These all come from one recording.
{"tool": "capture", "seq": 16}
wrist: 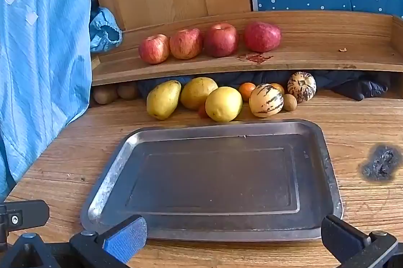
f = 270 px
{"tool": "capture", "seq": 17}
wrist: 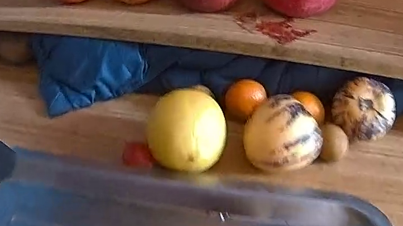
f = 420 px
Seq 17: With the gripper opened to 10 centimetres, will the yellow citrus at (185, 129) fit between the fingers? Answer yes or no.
Yes
